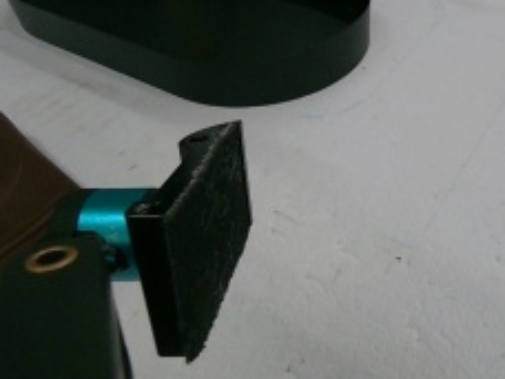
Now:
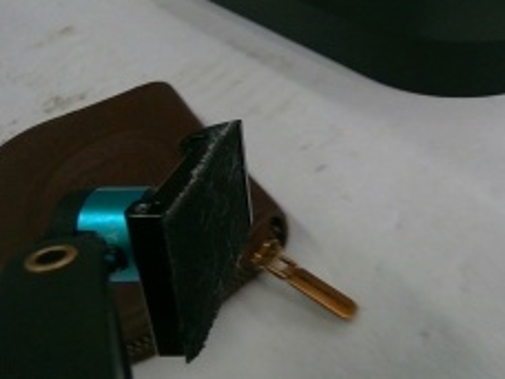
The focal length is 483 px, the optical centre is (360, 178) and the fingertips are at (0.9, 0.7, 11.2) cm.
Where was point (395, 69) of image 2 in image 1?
[201, 88]
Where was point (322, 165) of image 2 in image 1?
[134, 164]
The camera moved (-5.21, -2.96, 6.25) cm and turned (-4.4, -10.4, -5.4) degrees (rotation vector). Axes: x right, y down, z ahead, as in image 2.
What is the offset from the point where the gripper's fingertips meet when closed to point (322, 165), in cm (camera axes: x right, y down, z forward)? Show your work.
In image 1: (134, 164)
Lens distortion: small
Without the rotation = (134, 164) rotated by (4.4, 10.4, 5.4) degrees = (236, 113)
Shift in x = 236 − 322 = -86 px
Pixels from centre = 236 − 360 = -124 px
Depth = (focal length × move right − pixels from centre × move ahead) ÷ shift = (483 × (-5.21) − (-124) × 6.25) ÷ (-86) = (-2516.43 − (-775)) ÷ (-86) = -1741.43 ÷ (-86) = 20.2 cm
Right of the camera = (x − centre x) × depth ÷ focal length = (322 − 360) × 20.2 ÷ 483 = -1.6 cm
Down from the camera = (y − centre y) × depth ÷ focal length = (165 − 178) × 20.2 ÷ 483 = -0.5 cm
Offset = (right, down, depth) − fingertips = (-1.6, -0.5, 20.2) − (0.9, 0.7, 11.2) = (-2.5, -1.2, 9.0) cm
Between the fingers? no
